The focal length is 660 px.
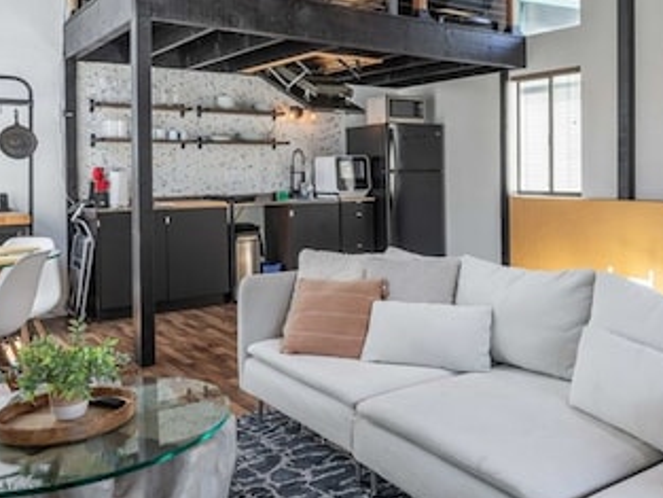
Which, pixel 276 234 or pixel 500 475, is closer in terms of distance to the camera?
pixel 500 475

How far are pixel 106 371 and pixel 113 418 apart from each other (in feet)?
0.48

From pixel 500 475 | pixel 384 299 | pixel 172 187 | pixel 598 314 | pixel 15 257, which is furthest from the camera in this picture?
pixel 172 187

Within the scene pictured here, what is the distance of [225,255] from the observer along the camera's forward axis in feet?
21.7

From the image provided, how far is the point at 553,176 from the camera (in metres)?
6.29

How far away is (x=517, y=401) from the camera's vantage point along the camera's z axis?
2380 mm

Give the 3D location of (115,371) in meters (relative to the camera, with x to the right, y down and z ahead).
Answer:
(-0.67, 0.38, 2.29)

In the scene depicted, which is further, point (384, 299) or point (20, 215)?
point (20, 215)

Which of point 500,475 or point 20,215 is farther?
point 20,215

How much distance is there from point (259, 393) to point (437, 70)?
448 centimetres

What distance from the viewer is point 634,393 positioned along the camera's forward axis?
80.4 inches

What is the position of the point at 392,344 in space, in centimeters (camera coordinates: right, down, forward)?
(29, 42, 298)

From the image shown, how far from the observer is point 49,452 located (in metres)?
2.07

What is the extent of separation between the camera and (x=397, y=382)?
9.00 feet

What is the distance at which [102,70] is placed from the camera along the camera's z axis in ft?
21.9

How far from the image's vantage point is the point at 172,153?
278 inches

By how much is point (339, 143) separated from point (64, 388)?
247 inches

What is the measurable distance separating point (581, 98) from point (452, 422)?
4528mm

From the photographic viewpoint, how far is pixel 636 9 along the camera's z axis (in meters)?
5.24

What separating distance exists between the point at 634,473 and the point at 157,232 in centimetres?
500

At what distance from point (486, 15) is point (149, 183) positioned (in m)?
3.62

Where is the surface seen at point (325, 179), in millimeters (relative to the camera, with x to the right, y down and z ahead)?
(-45, -817, 7587)

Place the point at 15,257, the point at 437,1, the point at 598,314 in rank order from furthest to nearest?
the point at 437,1 → the point at 15,257 → the point at 598,314
